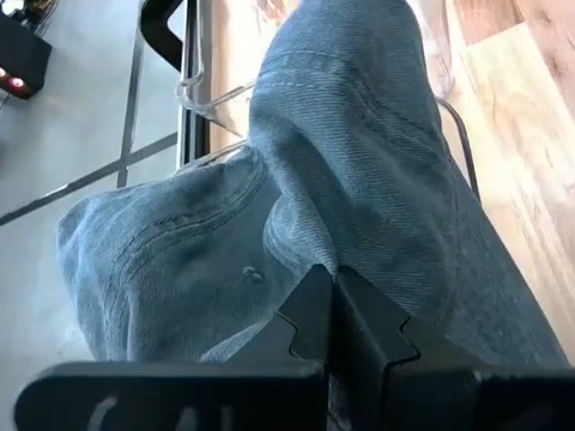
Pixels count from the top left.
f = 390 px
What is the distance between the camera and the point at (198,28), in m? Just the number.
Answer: 0.449
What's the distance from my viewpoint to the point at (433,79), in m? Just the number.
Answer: 0.280
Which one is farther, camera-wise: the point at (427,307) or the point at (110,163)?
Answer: point at (110,163)
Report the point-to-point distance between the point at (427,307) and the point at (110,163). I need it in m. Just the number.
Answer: 2.286
